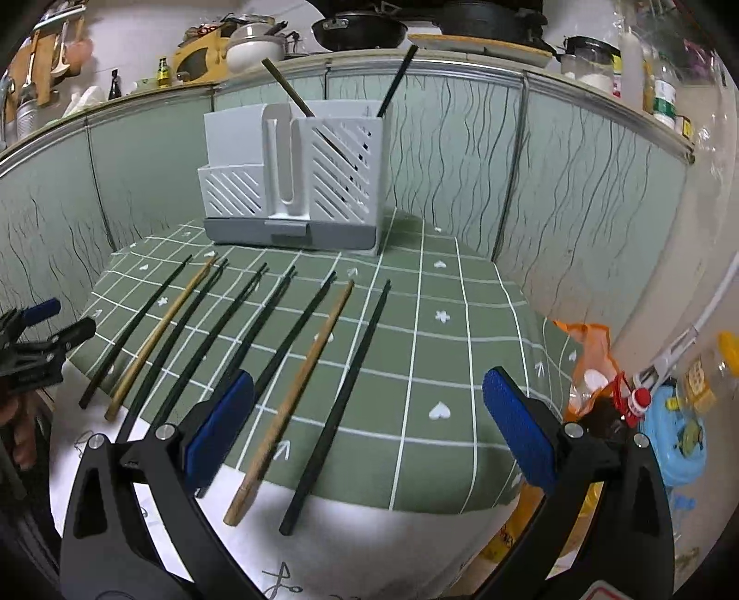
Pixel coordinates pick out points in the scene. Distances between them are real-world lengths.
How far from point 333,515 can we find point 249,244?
32.9 cm

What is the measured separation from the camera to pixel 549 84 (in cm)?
34.1

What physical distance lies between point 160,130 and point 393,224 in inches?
29.81

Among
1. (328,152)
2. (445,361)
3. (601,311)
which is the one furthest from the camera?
(601,311)

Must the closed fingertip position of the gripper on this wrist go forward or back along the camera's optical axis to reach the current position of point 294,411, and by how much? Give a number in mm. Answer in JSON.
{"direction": "forward", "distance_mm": 47}

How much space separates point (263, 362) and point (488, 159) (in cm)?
55.6

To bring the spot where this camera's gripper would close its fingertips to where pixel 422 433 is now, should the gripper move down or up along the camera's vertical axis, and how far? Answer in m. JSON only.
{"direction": "down", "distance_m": 0.053}

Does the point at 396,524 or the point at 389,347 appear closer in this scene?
the point at 396,524

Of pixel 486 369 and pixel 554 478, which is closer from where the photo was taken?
pixel 554 478

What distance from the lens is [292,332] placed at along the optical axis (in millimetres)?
229

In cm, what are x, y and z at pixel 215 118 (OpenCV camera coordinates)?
(-19.1, -22.5, 27.2)

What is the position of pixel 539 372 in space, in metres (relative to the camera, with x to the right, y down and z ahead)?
(0.150, 0.068, 0.208)

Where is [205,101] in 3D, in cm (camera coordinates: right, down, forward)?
(-52.6, -63.2, 65.2)

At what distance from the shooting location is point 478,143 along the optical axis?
493 mm

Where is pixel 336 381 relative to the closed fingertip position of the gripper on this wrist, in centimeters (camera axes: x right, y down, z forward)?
(-2.2, 2.6, 6.9)

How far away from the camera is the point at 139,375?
0.591 feet

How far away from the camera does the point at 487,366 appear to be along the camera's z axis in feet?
0.687

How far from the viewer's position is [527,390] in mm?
188

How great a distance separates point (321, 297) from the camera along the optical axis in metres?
0.268

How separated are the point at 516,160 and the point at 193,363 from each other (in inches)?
24.10

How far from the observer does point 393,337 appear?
0.770 ft

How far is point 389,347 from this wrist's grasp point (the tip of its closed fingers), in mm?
99

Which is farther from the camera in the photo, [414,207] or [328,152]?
[414,207]

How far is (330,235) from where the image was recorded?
0.326 m

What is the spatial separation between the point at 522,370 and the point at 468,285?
12.4 cm

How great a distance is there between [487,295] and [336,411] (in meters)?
0.198

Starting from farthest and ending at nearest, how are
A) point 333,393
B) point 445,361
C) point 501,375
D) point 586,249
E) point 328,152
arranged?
point 586,249 > point 328,152 > point 445,361 > point 333,393 > point 501,375
